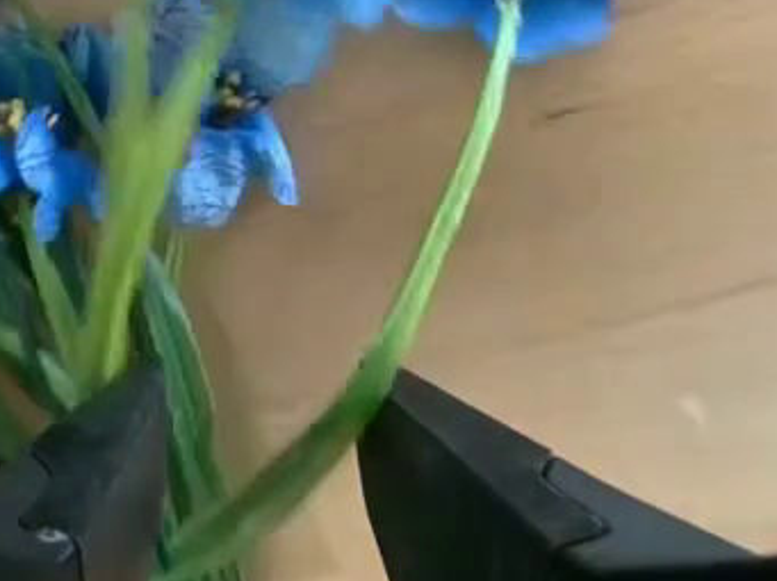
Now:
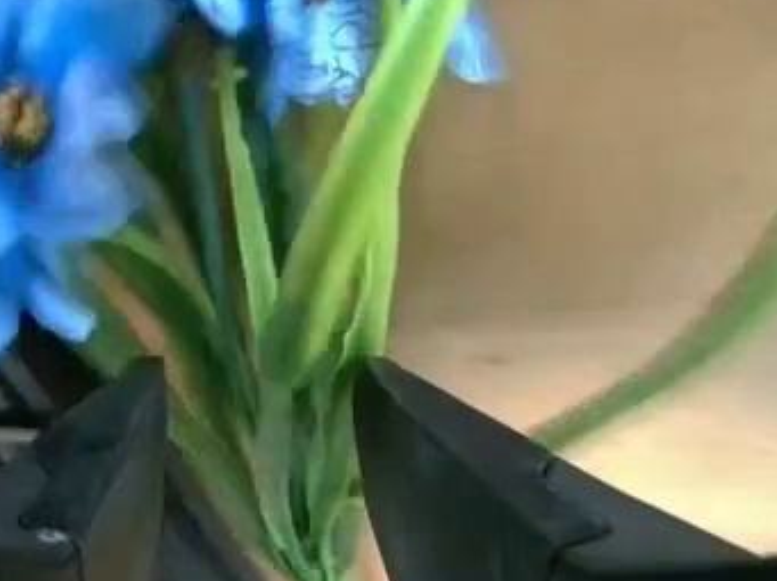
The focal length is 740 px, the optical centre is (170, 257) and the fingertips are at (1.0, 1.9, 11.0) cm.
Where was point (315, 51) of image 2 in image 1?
[185, 195]
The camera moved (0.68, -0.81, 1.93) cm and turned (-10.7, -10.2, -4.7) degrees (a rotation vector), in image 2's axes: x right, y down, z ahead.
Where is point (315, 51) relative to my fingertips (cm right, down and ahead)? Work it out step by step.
Match in image 1: (185, 195)
Lens distortion: too large to triangulate
Estimated depth: about 9.6 cm
Right of the camera = (x - centre x) * depth / focal length = (315 - 170) * 9.6 / 740 = 1.9 cm
Down from the camera = (y - centre y) * depth / focal length = (51 - 257) * 9.6 / 740 = -2.7 cm
Offset = (right, down, depth) - fingertips = (1.9, -2.7, 9.6) - (1.0, 1.9, 11.0) = (0.9, -4.6, -1.4) cm
Between the fingers? no
